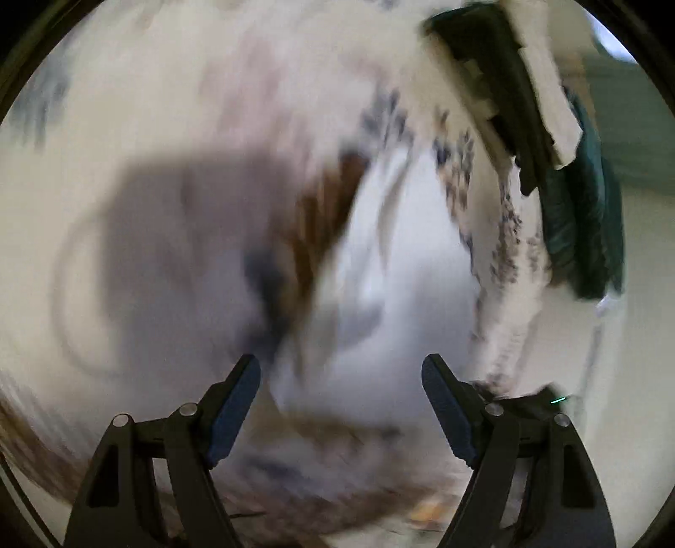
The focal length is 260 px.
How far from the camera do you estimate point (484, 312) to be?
1.269ft

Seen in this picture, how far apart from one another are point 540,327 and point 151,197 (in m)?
1.35

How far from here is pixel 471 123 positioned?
0.31 meters

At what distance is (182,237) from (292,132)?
98 mm

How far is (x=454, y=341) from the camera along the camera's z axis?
1.079 ft

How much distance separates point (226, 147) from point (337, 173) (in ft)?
0.27

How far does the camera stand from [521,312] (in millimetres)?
588

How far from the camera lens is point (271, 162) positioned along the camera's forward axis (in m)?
0.15

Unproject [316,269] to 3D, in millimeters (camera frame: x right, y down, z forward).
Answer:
(-15, -11, 181)

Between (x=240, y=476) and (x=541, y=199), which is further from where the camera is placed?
(x=541, y=199)

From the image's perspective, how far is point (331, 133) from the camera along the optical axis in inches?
6.61

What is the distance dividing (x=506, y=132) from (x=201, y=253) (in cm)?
44.1

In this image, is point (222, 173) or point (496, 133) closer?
point (222, 173)

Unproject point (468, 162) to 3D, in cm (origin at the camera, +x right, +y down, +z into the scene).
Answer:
(18.3, -17.4, 30.3)

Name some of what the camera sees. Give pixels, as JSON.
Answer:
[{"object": "teal fabric", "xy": [587, 219]}]

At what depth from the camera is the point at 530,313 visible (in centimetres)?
67.9

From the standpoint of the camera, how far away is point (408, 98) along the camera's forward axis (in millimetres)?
211

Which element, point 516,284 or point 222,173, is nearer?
point 222,173
